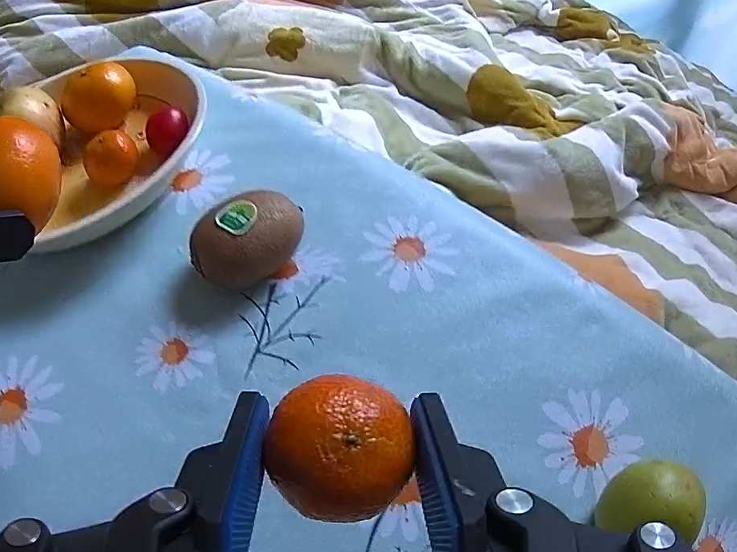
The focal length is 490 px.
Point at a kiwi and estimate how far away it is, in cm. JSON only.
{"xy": [252, 232], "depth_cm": 24.3}
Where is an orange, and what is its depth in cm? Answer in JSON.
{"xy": [340, 440], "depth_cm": 10.2}
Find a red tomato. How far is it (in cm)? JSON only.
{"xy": [167, 127], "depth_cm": 30.1}
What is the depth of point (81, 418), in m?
0.22
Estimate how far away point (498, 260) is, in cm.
27.7
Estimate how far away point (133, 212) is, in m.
0.27
